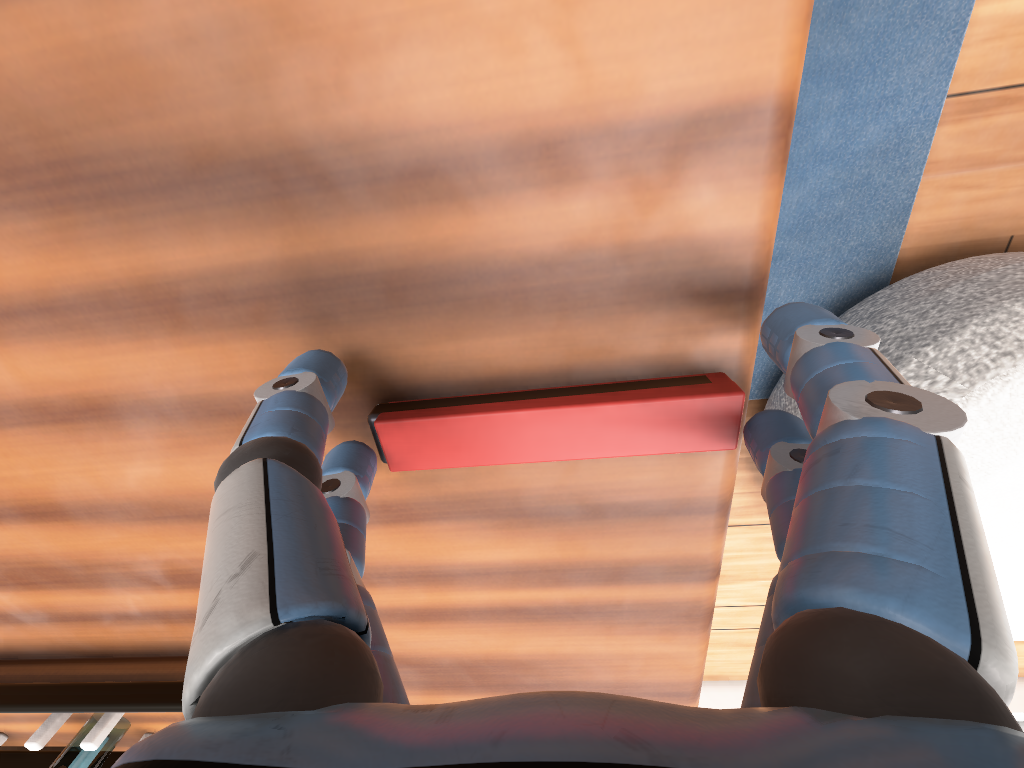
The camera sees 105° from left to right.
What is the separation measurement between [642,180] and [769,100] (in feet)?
0.121

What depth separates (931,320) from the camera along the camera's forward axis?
66.9 centimetres

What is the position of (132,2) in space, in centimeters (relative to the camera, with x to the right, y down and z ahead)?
(-10.1, -10.2, 10.5)

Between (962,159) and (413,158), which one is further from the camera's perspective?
(962,159)

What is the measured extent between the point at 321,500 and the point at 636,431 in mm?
104

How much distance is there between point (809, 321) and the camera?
0.334 ft

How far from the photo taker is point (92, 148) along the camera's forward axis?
0.122 meters

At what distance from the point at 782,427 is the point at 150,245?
21.6 cm

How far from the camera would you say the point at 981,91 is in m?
0.694

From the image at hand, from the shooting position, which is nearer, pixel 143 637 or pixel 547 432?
pixel 547 432

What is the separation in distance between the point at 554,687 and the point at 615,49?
31.7 centimetres

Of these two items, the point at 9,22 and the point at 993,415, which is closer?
the point at 9,22

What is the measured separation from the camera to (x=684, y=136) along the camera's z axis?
112 mm

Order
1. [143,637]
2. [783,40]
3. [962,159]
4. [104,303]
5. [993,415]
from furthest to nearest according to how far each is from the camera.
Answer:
1. [962,159]
2. [993,415]
3. [143,637]
4. [104,303]
5. [783,40]

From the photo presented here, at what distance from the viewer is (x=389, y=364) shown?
151 mm

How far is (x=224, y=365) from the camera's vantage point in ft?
0.507

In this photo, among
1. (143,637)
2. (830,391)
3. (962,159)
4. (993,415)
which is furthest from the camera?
(962,159)

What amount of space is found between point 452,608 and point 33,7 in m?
0.270

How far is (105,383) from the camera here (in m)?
0.161

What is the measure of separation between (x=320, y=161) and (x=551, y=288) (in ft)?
0.267

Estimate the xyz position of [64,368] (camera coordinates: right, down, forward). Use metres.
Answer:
(-0.181, -0.006, 0.159)

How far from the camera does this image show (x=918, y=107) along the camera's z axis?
695 millimetres

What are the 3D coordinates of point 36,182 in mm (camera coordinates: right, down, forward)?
(-153, -65, 127)
